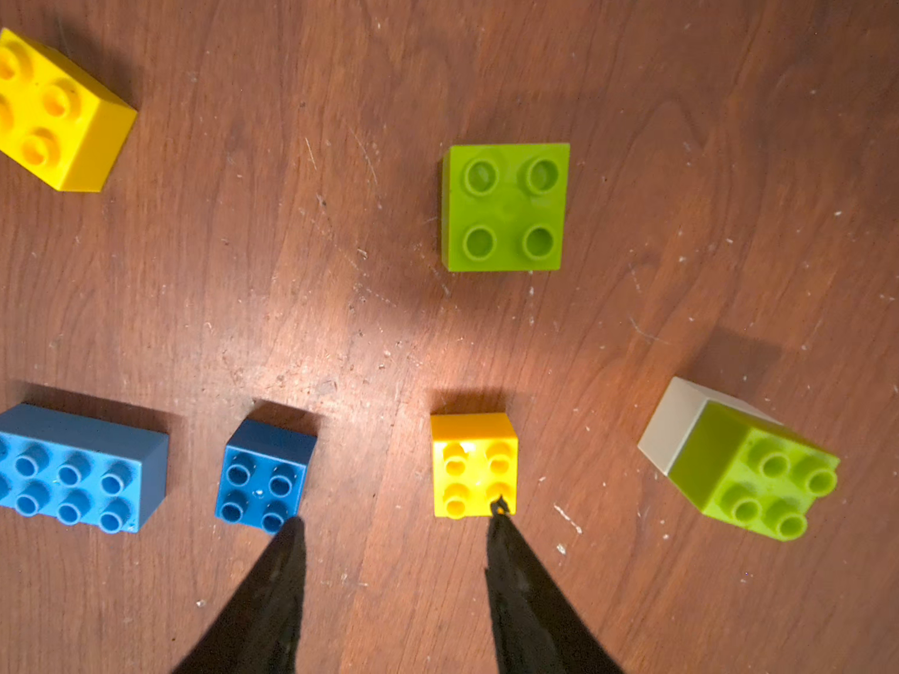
How far forward must the end effector still travel before its fingertips draw even with the yellow brick at pixel (46, 112)? No need to be exact. Tell me briefly. I'd say 0.07 m.
To grab the lime green lego brick at pixel (503, 183), do I steer left or right? Tell me briefly. I'm going with right.
How far is the lime green lego brick at pixel (503, 183) in front of your fingers, counting only the direction they point? No need to be exact. Tell me briefly. About 0.05 m along the axis.
wrist view, how much up or down to line the jaws with the yellow brick at pixel (46, 112)? No need to be exact. Tell me briefly. Looks like 0.09 m up.
Along the direction of approach, how far does the small square blue four-stud brick at pixel (269, 452) lie ahead of the tips? No need to be exact. Tell me briefly. 0.05 m forward.
